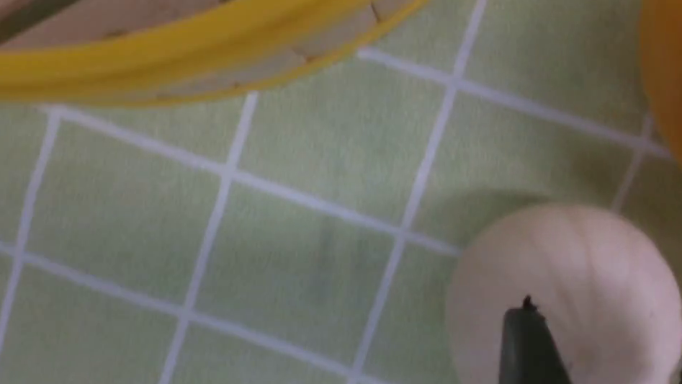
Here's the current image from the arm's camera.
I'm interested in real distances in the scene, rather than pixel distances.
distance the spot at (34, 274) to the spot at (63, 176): 31 millimeters
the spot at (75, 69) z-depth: 114 millimeters
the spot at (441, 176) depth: 174 millimeters
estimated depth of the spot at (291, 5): 108 millimeters
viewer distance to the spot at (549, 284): 141 millimeters
